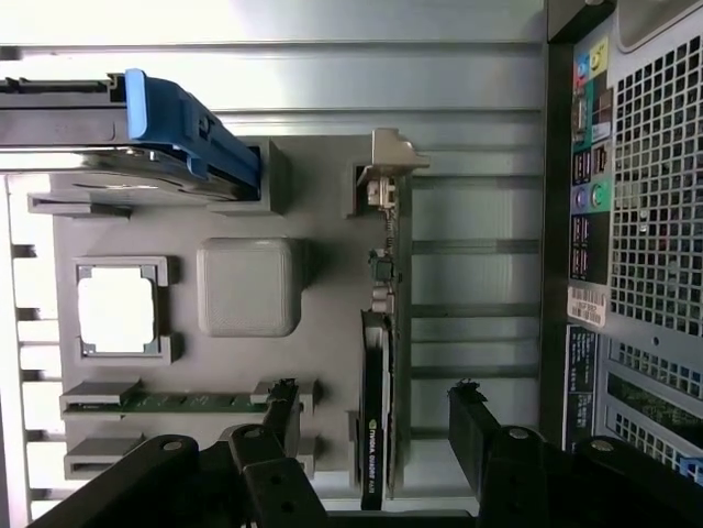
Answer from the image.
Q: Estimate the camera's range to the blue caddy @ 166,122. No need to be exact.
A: 0.11 m.
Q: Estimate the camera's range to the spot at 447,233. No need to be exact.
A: 0.27 m.
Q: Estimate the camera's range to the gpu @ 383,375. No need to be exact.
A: 0.19 m.
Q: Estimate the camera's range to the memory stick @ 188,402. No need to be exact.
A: 0.25 m.
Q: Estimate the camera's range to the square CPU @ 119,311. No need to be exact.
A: 0.25 m.
